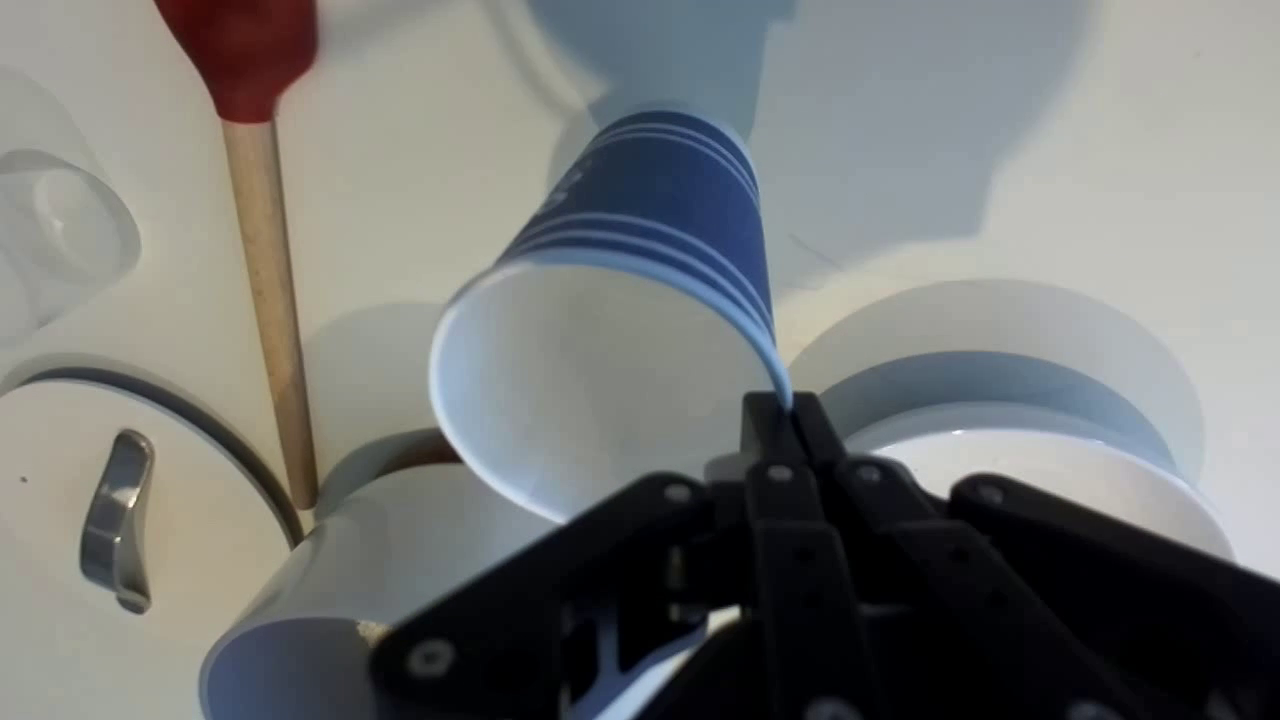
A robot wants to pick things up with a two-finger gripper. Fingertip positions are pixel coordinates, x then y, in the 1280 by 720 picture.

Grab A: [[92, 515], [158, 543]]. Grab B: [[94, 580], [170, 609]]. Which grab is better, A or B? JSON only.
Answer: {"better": "A", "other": "slips"}

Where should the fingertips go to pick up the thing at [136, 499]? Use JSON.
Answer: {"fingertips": [[78, 490], [172, 536]]}

